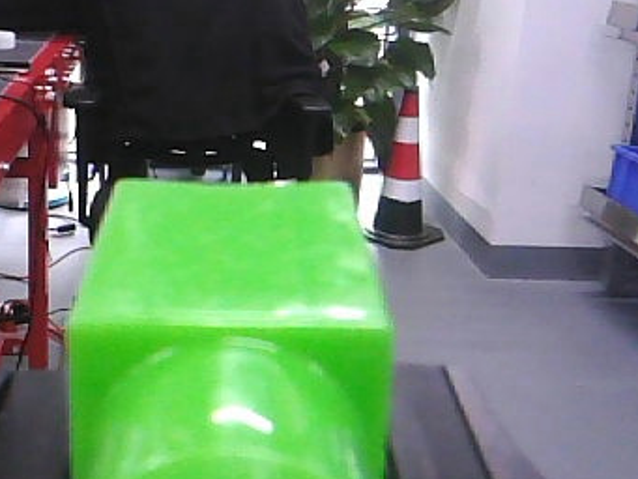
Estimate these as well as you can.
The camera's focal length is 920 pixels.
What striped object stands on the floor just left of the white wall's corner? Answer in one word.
Cone
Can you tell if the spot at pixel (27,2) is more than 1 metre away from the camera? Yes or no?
Yes
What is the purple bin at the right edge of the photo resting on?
The bin at the right edge is blue, not purple, and it rests on a grey metal shelf or ledge.
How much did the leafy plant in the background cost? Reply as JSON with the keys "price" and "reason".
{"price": null, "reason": "The photo doesn't show what the plant cost, so I can't tell."}
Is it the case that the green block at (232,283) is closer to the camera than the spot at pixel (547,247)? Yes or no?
Yes
